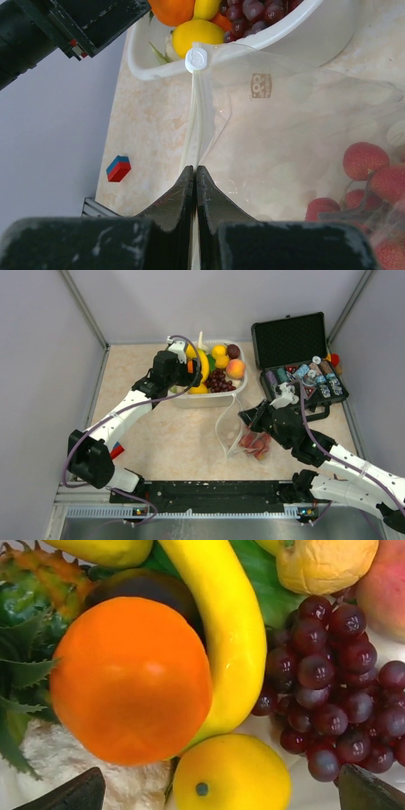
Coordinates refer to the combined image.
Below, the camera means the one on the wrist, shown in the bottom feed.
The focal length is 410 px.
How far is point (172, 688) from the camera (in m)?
0.181
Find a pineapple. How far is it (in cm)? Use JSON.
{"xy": [6, 637], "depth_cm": 20.5}
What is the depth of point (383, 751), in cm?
24.6
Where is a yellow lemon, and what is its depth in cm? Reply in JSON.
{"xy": [233, 787], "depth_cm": 20.8}
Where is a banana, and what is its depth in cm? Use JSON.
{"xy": [217, 619], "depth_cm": 22.1}
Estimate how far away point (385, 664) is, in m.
0.268
